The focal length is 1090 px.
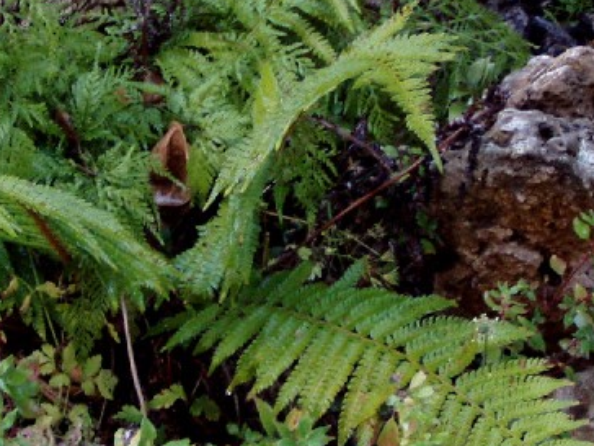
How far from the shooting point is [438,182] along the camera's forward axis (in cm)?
282

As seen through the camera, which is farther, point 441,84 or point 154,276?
point 441,84

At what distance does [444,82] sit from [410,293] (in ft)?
2.38

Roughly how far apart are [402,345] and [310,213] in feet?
1.45

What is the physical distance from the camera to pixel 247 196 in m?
2.49

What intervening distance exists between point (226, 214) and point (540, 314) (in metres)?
0.80

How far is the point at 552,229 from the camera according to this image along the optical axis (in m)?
2.72

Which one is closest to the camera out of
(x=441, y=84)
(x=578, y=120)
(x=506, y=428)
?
(x=506, y=428)

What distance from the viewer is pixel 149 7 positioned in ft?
9.51

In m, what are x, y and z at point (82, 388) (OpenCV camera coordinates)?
(-0.50, 0.38, 2.53)

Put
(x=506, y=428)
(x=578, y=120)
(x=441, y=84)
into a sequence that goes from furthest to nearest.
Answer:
1. (x=441, y=84)
2. (x=578, y=120)
3. (x=506, y=428)

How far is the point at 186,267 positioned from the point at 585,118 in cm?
106

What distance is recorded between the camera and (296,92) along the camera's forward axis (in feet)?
7.71

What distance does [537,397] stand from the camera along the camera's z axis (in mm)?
2404

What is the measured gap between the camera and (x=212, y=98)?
2784mm

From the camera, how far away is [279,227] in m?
2.99

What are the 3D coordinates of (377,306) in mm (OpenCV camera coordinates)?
(183, 189, 2527)

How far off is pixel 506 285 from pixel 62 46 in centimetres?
127

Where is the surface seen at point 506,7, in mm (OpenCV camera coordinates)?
(699, -720, 3659)

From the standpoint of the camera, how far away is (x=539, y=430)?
7.41 feet

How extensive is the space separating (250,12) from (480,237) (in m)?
0.85

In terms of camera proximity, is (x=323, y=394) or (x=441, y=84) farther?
(x=441, y=84)

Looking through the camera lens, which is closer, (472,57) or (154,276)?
(154,276)
